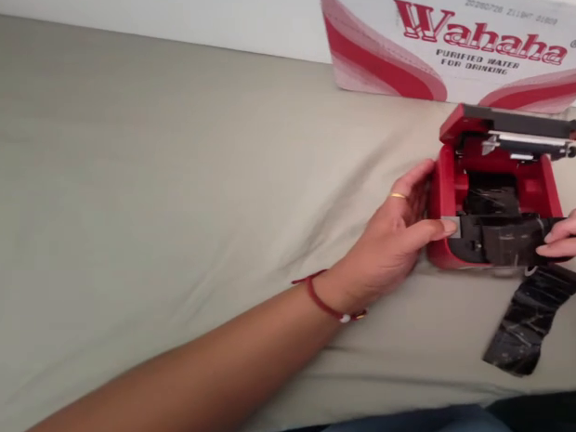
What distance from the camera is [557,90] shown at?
10.66 inches

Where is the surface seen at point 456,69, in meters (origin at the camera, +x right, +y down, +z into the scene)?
(0.166, -0.229, 0.295)

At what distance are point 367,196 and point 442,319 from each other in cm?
18.2

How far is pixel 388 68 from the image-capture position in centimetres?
33.0

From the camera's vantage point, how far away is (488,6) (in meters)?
0.20

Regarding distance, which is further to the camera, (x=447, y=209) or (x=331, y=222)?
(x=331, y=222)

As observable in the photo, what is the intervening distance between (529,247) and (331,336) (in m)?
0.18

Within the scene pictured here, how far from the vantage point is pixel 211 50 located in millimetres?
488

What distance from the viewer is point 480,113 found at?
17.3 centimetres

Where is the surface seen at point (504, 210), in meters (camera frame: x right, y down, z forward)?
(0.182, 0.000, 0.236)

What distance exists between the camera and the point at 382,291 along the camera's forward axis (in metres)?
0.26

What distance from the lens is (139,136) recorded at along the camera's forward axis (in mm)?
451

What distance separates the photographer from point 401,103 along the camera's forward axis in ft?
1.23

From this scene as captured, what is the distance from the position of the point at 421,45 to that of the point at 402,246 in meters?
0.28

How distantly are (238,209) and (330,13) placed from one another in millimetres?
260

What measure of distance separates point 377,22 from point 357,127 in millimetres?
146

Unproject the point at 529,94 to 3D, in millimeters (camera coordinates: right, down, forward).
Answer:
(291, -224, 302)

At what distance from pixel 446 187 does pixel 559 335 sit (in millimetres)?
239

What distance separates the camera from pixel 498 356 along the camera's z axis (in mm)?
249
